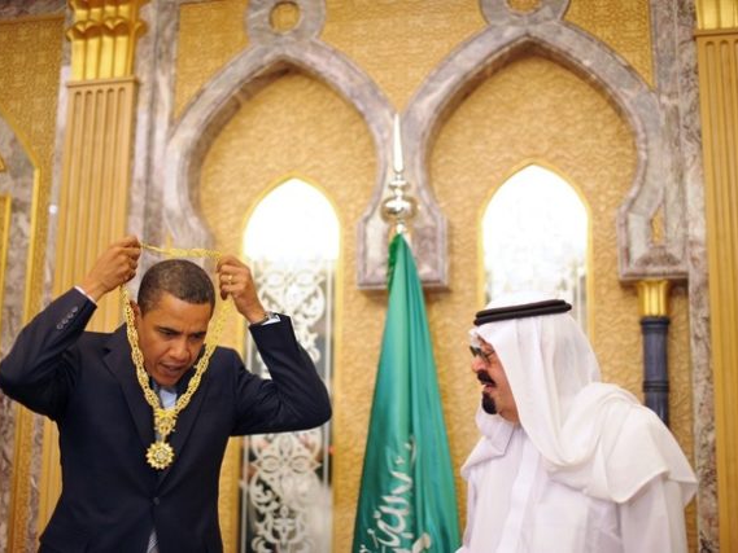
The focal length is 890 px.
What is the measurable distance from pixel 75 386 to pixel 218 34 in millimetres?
2574

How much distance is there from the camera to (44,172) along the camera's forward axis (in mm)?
4522

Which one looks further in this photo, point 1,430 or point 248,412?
point 1,430

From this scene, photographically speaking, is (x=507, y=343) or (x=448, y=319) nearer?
(x=507, y=343)

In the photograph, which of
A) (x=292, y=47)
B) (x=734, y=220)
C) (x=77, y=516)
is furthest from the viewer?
(x=292, y=47)

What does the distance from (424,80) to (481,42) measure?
315mm

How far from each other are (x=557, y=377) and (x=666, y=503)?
0.42 metres

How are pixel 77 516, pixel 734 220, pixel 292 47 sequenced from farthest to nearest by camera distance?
pixel 292 47 → pixel 734 220 → pixel 77 516

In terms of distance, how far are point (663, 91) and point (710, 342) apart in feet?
3.65

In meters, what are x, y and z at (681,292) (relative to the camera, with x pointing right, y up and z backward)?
(1.32, -0.07, -3.74)

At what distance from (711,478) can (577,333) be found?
1.43m

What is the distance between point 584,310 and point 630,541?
1835 mm

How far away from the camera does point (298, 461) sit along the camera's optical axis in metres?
4.04

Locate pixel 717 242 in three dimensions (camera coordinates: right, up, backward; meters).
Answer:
(1.41, 0.14, -3.58)

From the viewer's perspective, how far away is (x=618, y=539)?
2.18m

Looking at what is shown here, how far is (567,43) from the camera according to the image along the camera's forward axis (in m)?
4.02

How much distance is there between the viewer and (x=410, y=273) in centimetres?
377

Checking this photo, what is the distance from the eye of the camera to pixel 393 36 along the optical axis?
424cm

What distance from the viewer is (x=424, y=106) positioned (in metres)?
4.10

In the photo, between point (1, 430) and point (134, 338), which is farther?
point (1, 430)

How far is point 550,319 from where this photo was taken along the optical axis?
2.40m

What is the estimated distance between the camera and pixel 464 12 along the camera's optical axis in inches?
164

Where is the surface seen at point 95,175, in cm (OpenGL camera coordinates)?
(-131, 48, -423)
